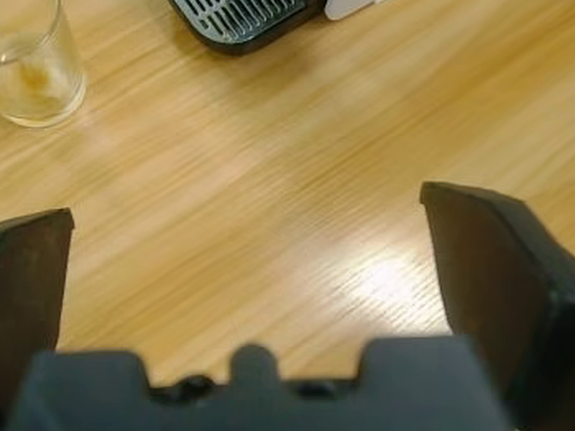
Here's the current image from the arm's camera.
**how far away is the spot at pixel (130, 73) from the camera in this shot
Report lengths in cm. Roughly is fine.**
34 cm.

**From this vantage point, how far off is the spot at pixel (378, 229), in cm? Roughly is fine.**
34 cm.

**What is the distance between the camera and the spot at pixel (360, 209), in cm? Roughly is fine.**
35 cm.

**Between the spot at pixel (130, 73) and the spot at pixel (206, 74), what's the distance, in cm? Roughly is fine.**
5 cm.

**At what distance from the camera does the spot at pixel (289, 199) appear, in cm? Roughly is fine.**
34 cm.

